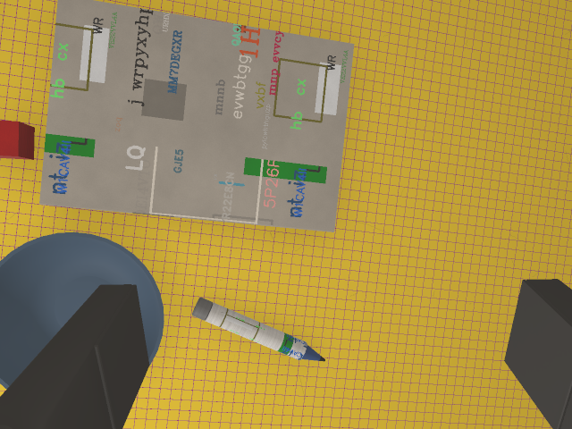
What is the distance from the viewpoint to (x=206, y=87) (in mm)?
341

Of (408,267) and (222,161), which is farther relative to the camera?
(408,267)

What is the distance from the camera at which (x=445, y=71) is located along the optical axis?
394 millimetres

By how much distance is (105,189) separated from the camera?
332mm

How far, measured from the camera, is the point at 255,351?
0.376 m

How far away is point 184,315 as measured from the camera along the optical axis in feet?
1.199

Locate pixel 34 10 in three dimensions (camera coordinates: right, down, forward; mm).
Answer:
(-206, -167, 339)

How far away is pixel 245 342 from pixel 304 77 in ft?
0.786

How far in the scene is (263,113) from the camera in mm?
349

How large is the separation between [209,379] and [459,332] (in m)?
0.243

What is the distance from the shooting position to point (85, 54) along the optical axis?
0.327 meters

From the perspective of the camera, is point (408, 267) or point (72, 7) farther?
point (408, 267)

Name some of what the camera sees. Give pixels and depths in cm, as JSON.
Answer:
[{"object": "marker", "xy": [254, 331], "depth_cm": 35.8}, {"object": "book", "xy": [194, 118], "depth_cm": 34.1}, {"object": "bowl", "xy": [60, 289], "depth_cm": 34.6}, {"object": "block", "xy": [16, 140], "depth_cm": 31.6}]

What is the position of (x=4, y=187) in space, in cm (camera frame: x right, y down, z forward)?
(-23.1, -2.2, 34.0)

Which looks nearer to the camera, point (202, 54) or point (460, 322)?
point (202, 54)

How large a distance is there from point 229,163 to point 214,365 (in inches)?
7.13

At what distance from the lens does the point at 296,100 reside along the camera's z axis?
353 millimetres

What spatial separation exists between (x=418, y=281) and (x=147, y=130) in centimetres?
28.0
